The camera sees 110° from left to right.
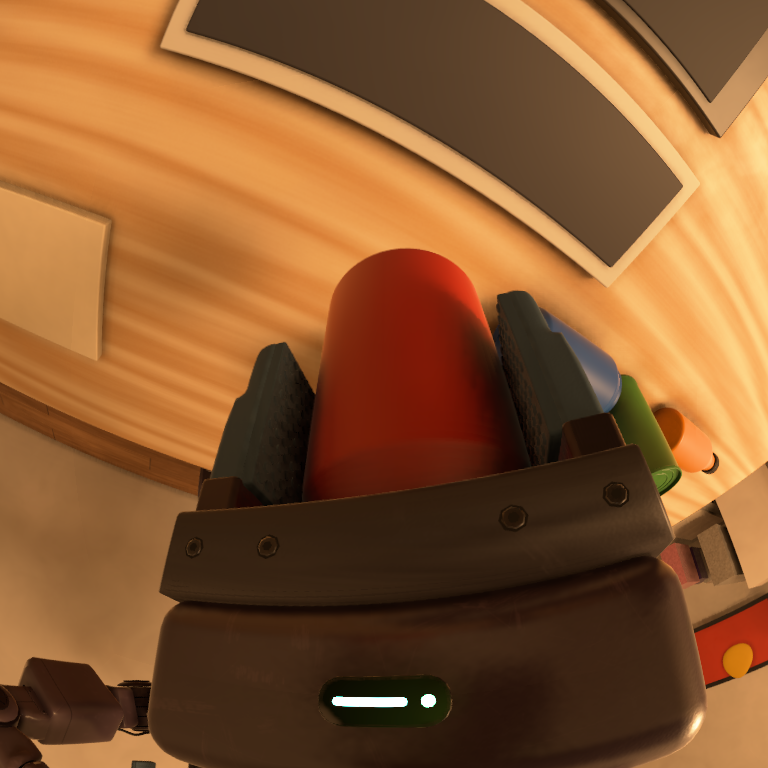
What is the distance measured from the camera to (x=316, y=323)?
1.068 feet

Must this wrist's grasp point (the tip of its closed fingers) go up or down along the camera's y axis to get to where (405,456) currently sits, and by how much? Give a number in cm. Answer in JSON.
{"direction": "down", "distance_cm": 2.3}

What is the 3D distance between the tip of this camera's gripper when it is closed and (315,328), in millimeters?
212

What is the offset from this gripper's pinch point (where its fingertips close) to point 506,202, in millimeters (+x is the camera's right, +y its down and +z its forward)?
(74, -111, 103)

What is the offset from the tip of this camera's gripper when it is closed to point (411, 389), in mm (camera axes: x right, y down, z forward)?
(1, 9, -35)

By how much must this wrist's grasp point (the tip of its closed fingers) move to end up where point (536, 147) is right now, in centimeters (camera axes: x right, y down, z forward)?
(8.7, -13.7, 7.1)

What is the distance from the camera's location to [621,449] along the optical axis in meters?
0.061

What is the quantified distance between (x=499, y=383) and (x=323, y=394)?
5.1 cm

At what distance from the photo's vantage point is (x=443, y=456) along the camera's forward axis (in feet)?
0.276

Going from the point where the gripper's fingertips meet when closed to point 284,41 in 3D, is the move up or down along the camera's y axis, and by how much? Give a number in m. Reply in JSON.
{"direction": "up", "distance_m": 0.180}

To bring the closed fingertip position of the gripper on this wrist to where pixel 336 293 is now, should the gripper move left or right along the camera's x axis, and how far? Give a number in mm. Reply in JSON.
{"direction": "left", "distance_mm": 25}

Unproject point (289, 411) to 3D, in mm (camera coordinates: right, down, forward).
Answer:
(-28, 8, 117)

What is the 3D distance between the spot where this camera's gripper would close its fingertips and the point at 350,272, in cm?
4.7

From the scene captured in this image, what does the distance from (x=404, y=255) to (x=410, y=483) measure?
3.69 inches

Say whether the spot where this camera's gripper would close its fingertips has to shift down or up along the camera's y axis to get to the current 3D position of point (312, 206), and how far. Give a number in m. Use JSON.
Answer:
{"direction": "up", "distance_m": 0.115}

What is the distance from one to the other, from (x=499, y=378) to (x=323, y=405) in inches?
2.01

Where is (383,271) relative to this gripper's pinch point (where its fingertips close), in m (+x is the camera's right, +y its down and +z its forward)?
(-0.006, -0.033, 0.008)

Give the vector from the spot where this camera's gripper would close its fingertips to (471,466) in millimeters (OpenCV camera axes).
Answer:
(13, 26, -47)

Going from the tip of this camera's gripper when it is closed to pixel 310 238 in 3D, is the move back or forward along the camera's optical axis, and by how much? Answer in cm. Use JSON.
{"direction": "forward", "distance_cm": 14.0}

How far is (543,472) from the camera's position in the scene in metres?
0.063
